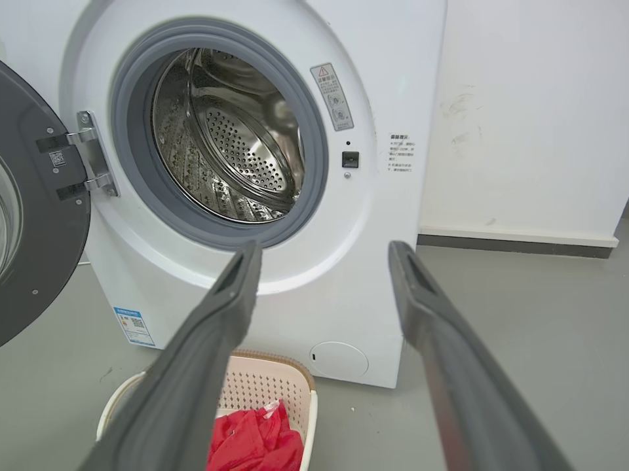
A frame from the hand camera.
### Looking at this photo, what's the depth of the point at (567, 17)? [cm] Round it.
75 cm

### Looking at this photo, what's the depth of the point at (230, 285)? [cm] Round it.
9 cm

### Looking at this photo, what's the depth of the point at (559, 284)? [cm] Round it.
93 cm

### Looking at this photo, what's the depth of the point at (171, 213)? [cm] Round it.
56 cm

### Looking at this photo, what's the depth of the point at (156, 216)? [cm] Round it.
57 cm

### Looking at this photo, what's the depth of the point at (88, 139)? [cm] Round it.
50 cm

